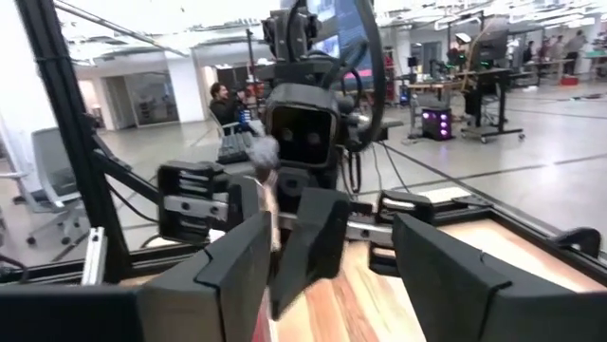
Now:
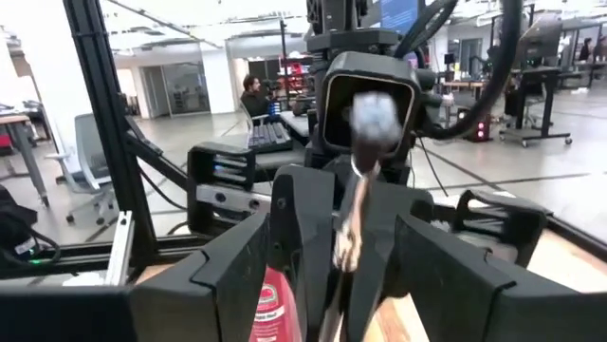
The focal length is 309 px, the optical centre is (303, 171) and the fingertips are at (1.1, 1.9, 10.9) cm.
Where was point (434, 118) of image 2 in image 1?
[352, 135]
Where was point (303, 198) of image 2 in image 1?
[250, 203]
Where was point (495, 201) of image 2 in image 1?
[399, 198]
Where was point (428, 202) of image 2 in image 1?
[346, 202]
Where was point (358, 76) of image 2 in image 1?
[291, 106]
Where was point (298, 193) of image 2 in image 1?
[244, 199]
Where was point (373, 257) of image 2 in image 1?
[298, 246]
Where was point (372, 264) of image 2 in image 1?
[297, 251]
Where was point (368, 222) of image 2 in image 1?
[298, 219]
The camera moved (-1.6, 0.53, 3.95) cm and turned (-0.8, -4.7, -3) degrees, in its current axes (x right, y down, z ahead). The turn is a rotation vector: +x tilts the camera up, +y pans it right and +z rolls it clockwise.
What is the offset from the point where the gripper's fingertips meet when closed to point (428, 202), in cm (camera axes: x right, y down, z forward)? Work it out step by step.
In image 1: (346, 202)
Lens distortion: small
Corrected for the turn = (346, 202) rotated by (0.8, 4.7, 3) degrees = (371, 201)
Shift in x = 371 - 428 = -57 px
Pixels from centre = 371 - 303 = 68 px
Depth = (focal length · move right - pixels from centre · move ahead) / shift = (309 · (-1.6) - 68 · 3.95) / (-57) = (-494.4 - 268.6) / (-57) = -763 / (-57) = 13.4 cm
Right of the camera = (x - centre x) · depth / focal length = (428 - 303) · 13.4 / 309 = 5.4 cm
Down from the camera = (y - centre y) · depth / focal length = (202 - 171) · 13.4 / 309 = 1.3 cm
Offset = (right, down, depth) - fingertips = (5.4, 1.3, 13.4) - (1.1, 1.9, 10.9) = (4.3, -0.6, 2.5) cm
If I closed now, would that point be between the fingertips? no
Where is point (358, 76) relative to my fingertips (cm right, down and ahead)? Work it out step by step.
In image 1: (291, 106)
Lens distortion: small
Corrected for the turn = (291, 106) rotated by (0.8, 4.7, 3) degrees = (320, 102)
Shift in x = 320 - 358 = -38 px
Pixels from centre = 320 - 303 = 17 px
Depth = (focal length · move right - pixels from centre · move ahead) / shift = (309 · (-1.6) - 17 · 3.95) / (-38) = (-494.4 - 67.15) / (-38) = -561.55 / (-38) = 14.8 cm
Right of the camera = (x - centre x) · depth / focal length = (358 - 303) · 14.8 / 309 = 2.6 cm
Down from the camera = (y - centre y) · depth / focal length = (76 - 171) · 14.8 / 309 = -4.6 cm
Offset = (right, down, depth) - fingertips = (2.6, -4.6, 14.8) - (1.1, 1.9, 10.9) = (1.5, -6.5, 3.9) cm
If I closed now, would that point be between the fingertips? no
